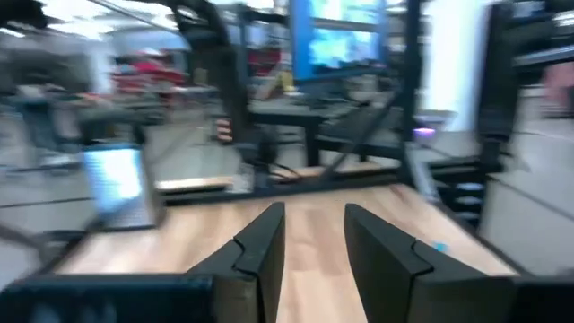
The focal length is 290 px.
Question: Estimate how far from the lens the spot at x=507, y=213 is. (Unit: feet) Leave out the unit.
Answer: 6.8

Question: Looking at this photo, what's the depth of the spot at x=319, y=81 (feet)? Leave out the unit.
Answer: 3.5

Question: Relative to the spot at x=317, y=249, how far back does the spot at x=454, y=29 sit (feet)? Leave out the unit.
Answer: 10.0

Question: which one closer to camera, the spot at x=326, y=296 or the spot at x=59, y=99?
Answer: spot at x=326, y=296

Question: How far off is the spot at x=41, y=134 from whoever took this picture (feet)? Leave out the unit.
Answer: 12.0

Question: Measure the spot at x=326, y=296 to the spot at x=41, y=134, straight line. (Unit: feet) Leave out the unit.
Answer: 15.1

